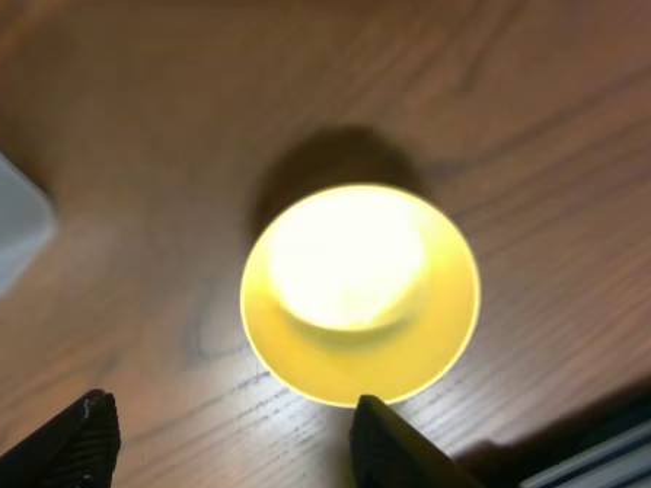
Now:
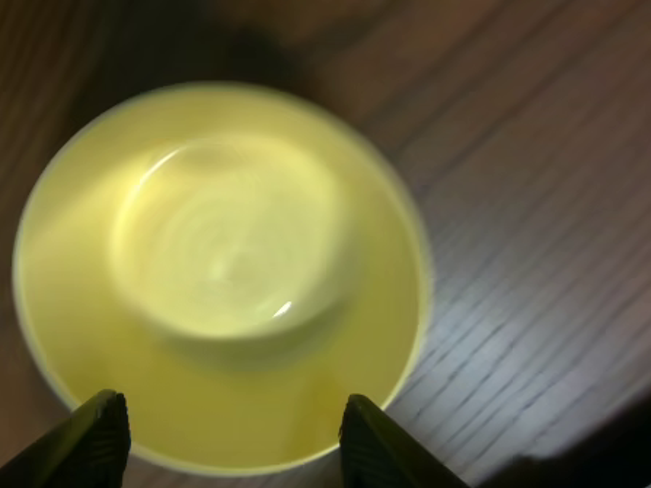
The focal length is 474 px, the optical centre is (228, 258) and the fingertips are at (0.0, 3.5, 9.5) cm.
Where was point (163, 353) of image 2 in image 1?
[287, 329]
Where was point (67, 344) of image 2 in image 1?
[248, 307]
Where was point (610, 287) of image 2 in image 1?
[565, 342]
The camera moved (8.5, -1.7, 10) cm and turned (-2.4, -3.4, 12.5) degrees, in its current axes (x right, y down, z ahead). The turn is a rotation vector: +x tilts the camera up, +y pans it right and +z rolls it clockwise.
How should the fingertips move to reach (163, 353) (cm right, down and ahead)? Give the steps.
Match in image 1: (287, 329)
Lens distortion: small
With the camera's turn undone = (287, 329) rotated by (2.4, 3.4, -12.5) degrees = (327, 292)
Shift in x = 327 - 163 = 164 px
Pixels from centre = 327 - 228 = 99 px
Depth = (focal length × move right - pixels from centre × move ahead) / shift = (474 × 8.5 - 99 × 10) / 164 = (4029 - 990) / 164 = 3039 / 164 = 18.5 cm
Right of the camera = (x - centre x) × depth / focal length = (163 - 228) × 18.5 / 474 = -2.5 cm
Down from the camera = (y - centre y) × depth / focal length = (353 - 258) × 18.5 / 474 = 3.7 cm
Offset = (right, down, depth) - fingertips = (-2.5, 3.7, 18.5) - (0.0, 3.5, 9.5) = (-2.5, 0.2, 9.0) cm
Between the fingers? no
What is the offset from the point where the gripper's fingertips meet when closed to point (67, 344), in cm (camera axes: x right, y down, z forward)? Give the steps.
Match in image 1: (248, 307)
Lens distortion: small
With the camera's turn undone = (248, 307) rotated by (2.4, 3.4, -12.5) degrees = (284, 279)
Shift in x = 284 - 67 = 217 px
Pixels from centre = 284 - 228 = 56 px
Depth = (focal length × move right - pixels from centre × move ahead) / shift = (474 × 8.5 - 56 × 10) / 217 = (4029 - 560) / 217 = 3469 / 217 = 16.0 cm
Right of the camera = (x - centre x) × depth / focal length = (67 - 228) × 16.0 / 474 = -5.4 cm
Down from the camera = (y - centre y) × depth / focal length = (344 - 258) × 16.0 / 474 = 2.9 cm
Offset = (right, down, depth) - fingertips = (-5.4, 2.9, 16.0) - (0.0, 3.5, 9.5) = (-5.4, -0.6, 6.5) cm
Between the fingers? no
